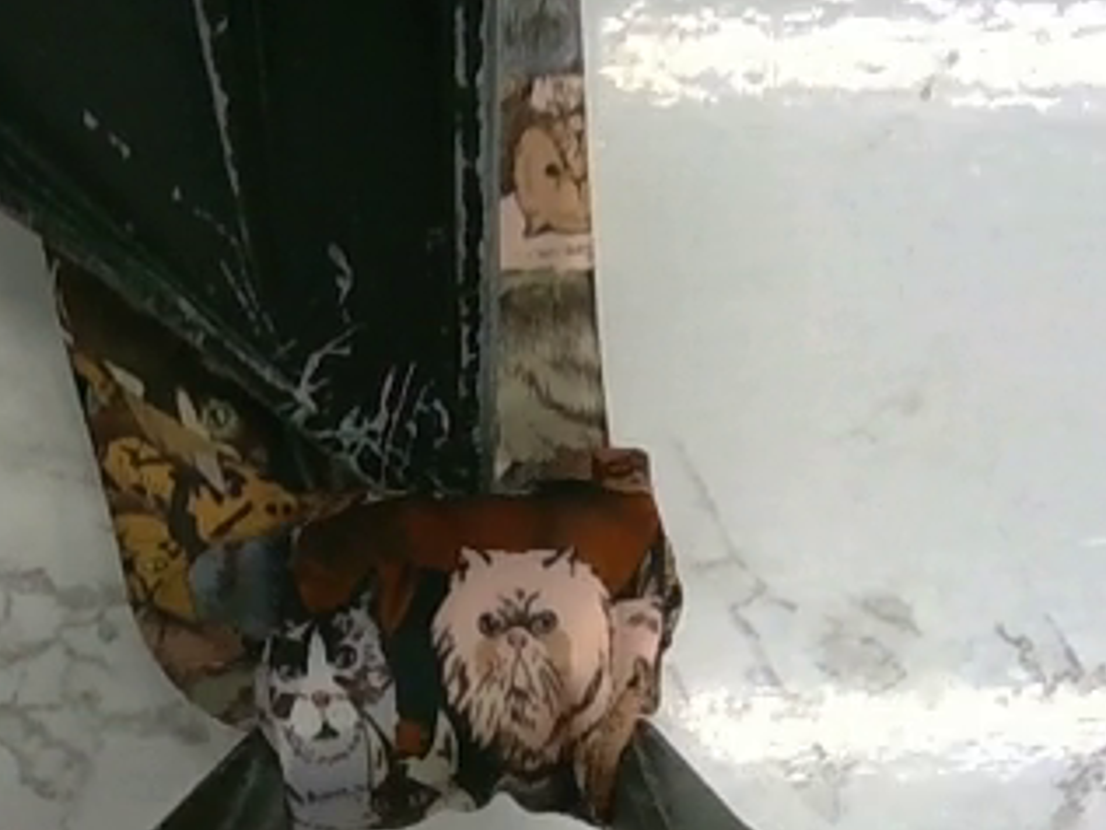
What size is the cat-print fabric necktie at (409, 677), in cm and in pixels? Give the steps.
Real size ≈ 4.3 cm
Edges: (256, 711), (677, 618)
Size in the image = √((677 - 256)² + (711 - 618)²) = 431 px
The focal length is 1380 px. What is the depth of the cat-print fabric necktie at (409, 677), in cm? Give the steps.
Depth = focal length × real size / size in the image = 1380 × 4.3 / 431 = 13.8 cm
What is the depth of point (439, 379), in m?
0.145
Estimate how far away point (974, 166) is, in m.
0.165
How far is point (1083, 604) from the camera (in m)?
0.173
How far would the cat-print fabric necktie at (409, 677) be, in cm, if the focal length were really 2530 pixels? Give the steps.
Depth = focal length × real size / size in the image = 2530 × 4.3 / 431 = 25.2 cm
